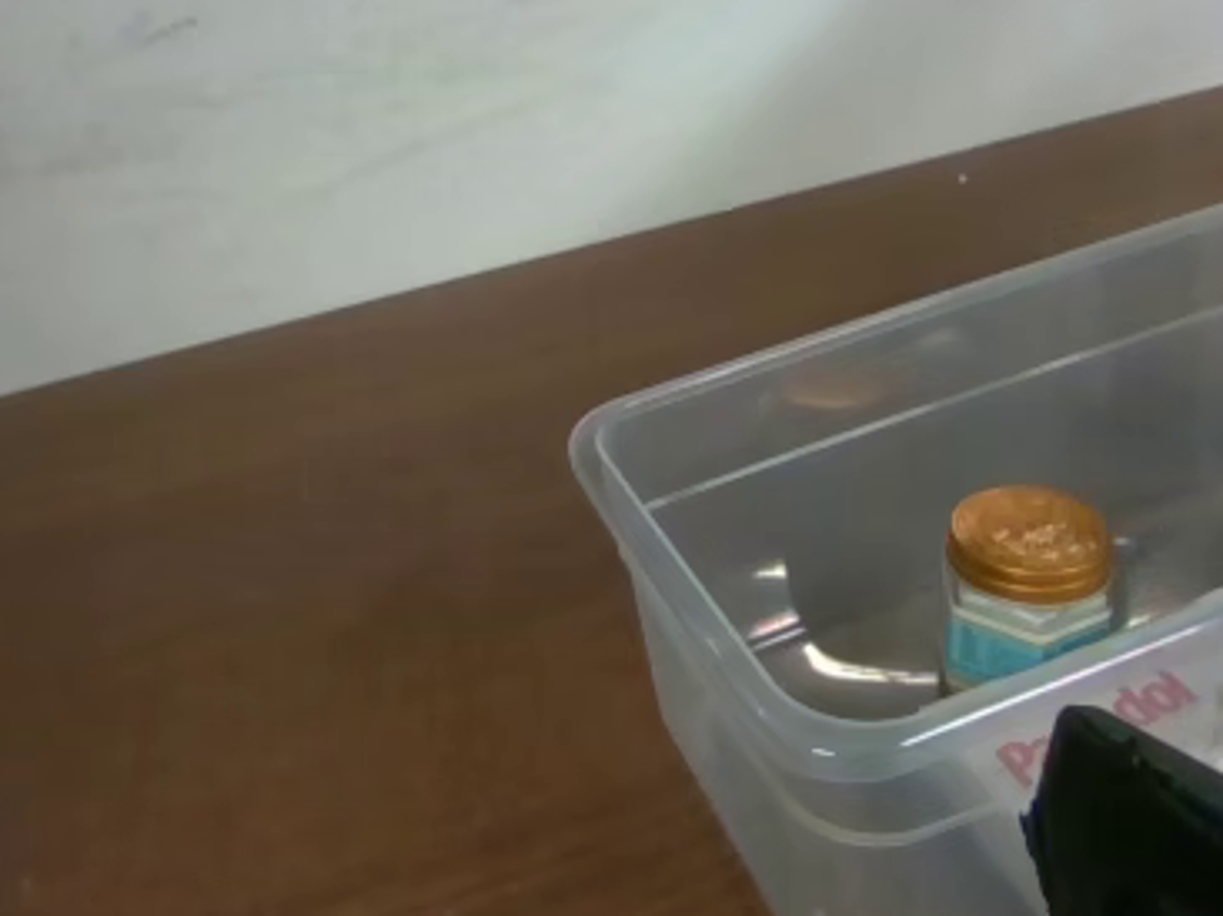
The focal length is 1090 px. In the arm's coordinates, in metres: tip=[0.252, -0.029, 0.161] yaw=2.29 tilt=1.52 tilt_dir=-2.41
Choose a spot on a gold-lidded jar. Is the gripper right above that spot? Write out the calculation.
Gold-lidded jar: at (1027, 573)
Going straight down, the gripper lands: below the picture
Gap right in the picture ≈ 0.109 m
Gap up in the picture ≈ 0.152 m
Picture right, in the arm's axes = (cos(yaw), sin(yaw)) = (cos(2.29), sin(2.29)) = (-0.659, 0.752)
Picture up, in the arm's axes = (-sin(yaw), cos(yaw)) = (-0.752, -0.659)
Move = gap right × picture right + gap up × picture up = 0.109 × (-0.659, 0.752) + 0.152 × (-0.752, -0.659) = (-0.186, -0.018) m
Target = tip + move = (0.252, -0.029) + (-0.186, -0.018) = (0.066, -0.047) m
Distance to move = √((-0.186)² + (-0.018)²) = 0.187 m
Lined up (within 0.02 m)? 0.187 ≥ 0.02, so no
